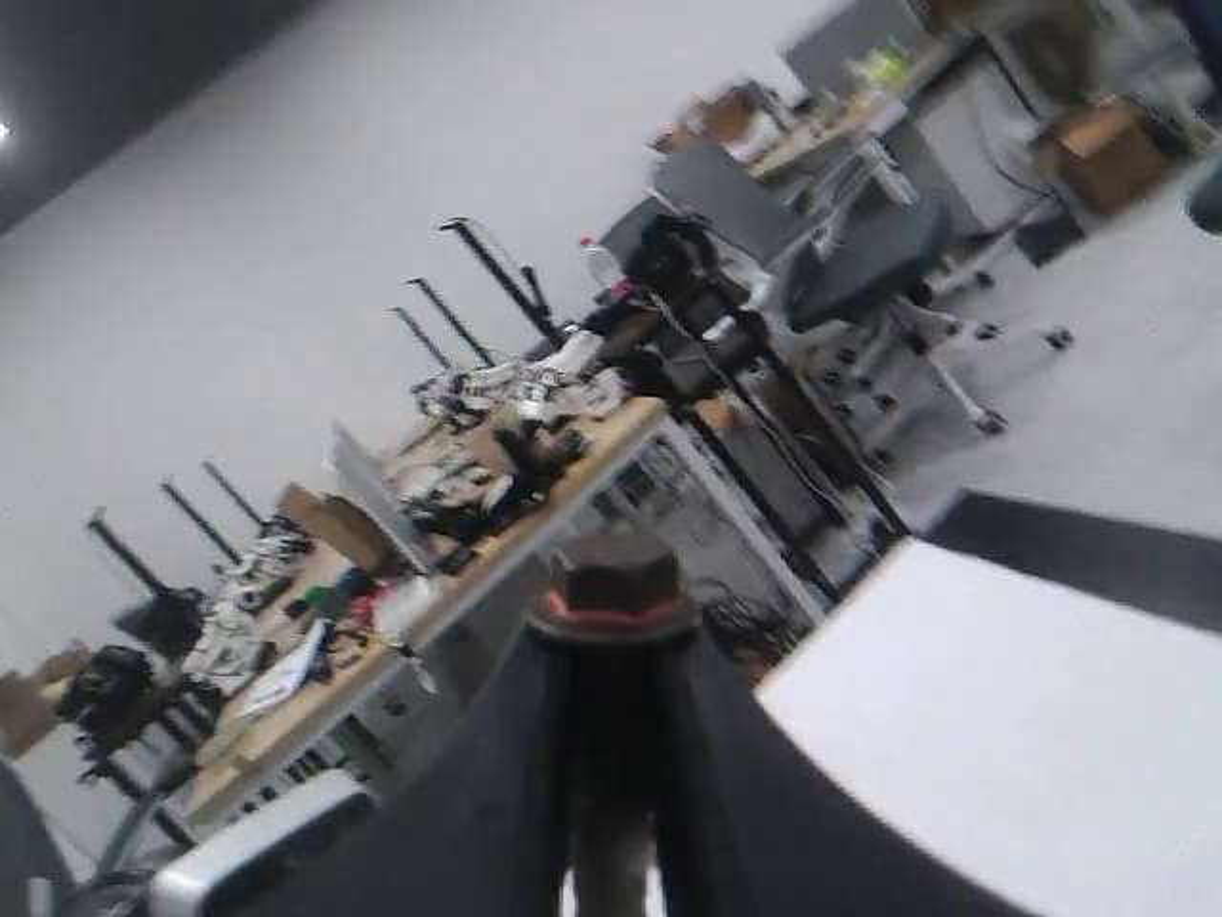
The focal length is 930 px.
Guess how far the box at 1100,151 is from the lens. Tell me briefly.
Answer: The estimated depth of the box at 1100,151 from the camera is 294.9 cm.
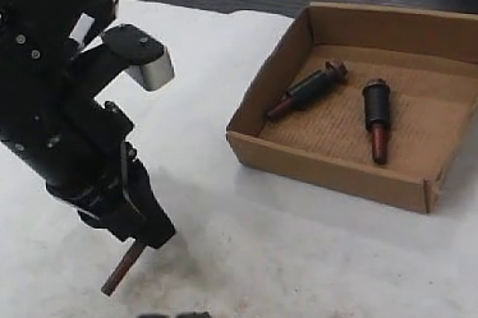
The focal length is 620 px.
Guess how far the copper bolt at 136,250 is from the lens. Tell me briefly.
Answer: The estimated depth of the copper bolt at 136,250 from the camera is 46.1 cm.
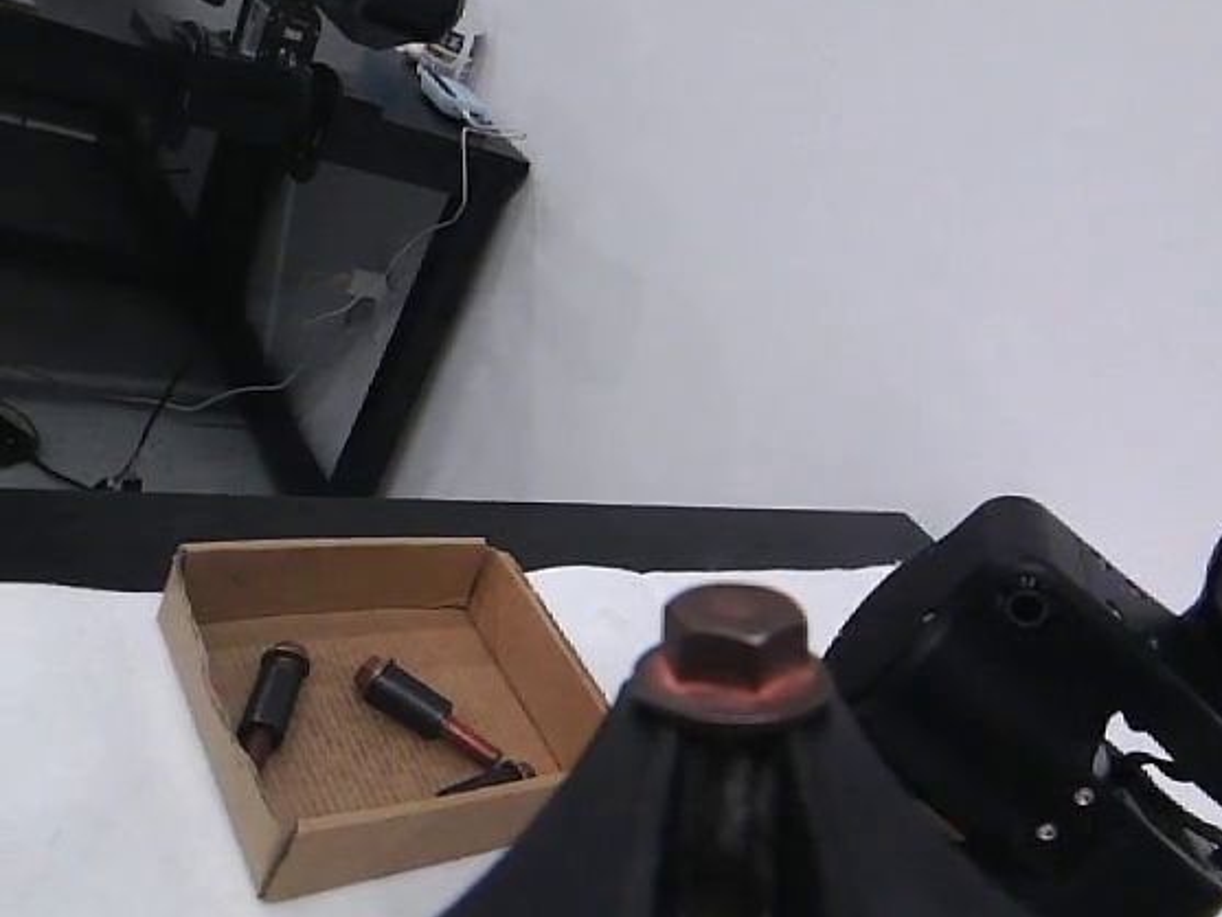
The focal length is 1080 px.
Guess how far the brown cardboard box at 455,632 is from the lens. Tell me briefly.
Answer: The estimated depth of the brown cardboard box at 455,632 from the camera is 55.2 cm.
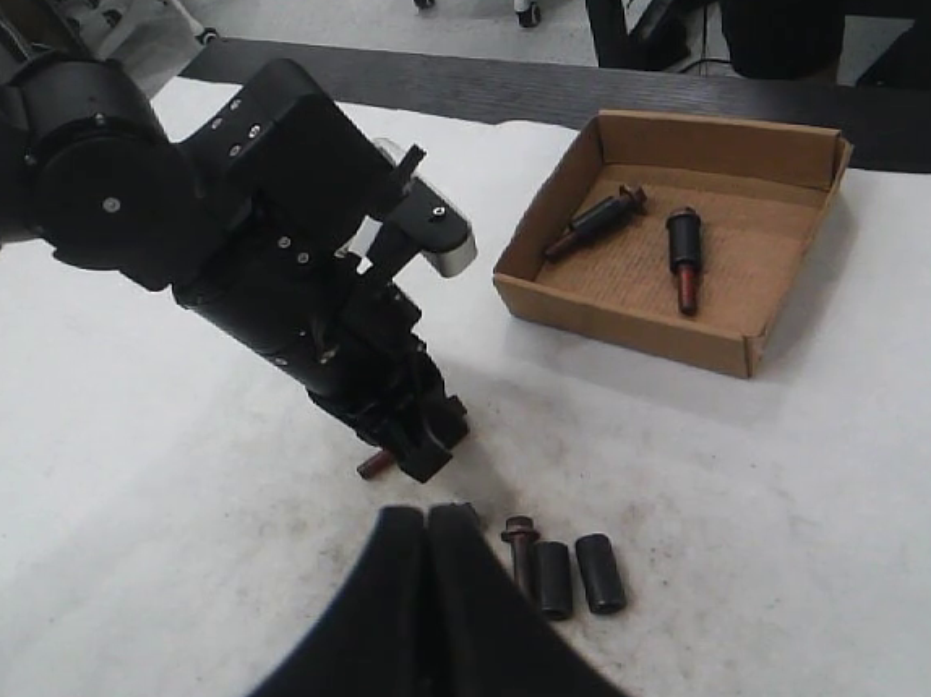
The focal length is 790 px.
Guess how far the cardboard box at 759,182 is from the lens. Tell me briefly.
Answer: The estimated depth of the cardboard box at 759,182 from the camera is 50.2 cm.
